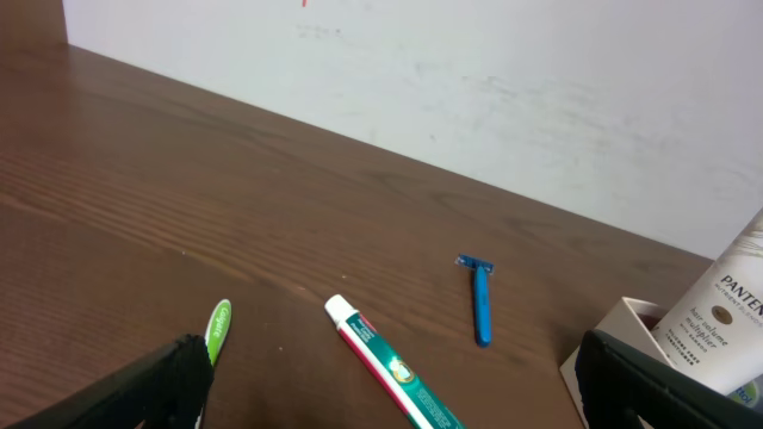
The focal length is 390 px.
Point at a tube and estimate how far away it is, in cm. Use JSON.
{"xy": [417, 400], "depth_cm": 25.4}
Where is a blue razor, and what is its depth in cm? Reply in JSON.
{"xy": [475, 263], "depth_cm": 41.0}
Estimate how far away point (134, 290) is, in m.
0.277
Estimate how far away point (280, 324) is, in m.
0.289
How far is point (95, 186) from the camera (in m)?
0.355
